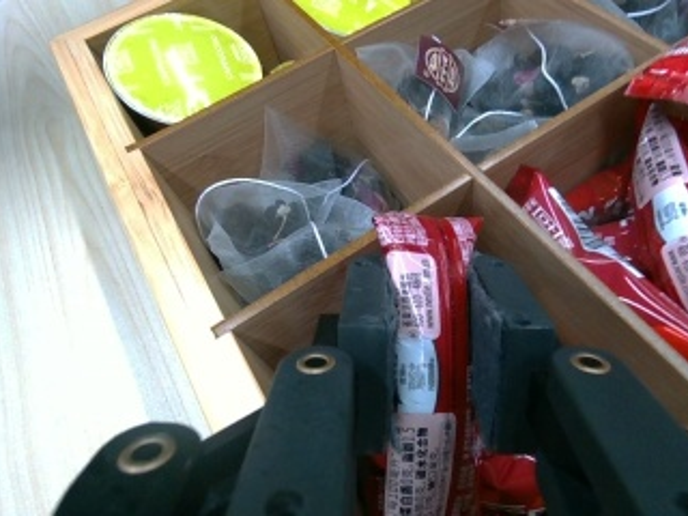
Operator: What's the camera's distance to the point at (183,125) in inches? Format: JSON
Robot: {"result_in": 5.6}
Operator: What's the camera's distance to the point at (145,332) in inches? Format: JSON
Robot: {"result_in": 7.7}
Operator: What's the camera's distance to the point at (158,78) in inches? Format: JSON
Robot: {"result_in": 6.6}
